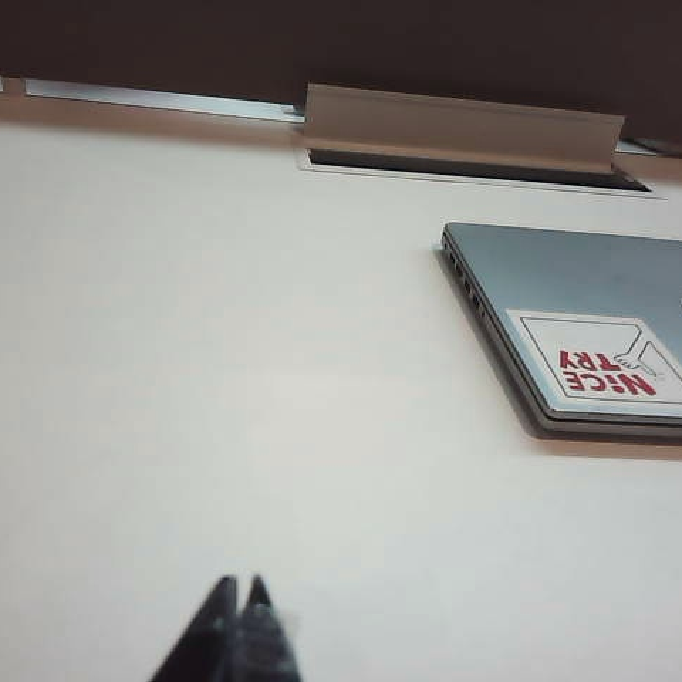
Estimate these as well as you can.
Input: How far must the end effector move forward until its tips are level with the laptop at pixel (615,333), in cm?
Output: 28.7 cm
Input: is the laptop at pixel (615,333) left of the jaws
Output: no
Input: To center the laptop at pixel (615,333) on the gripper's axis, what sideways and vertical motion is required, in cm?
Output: right by 19.7 cm, down by 10.7 cm
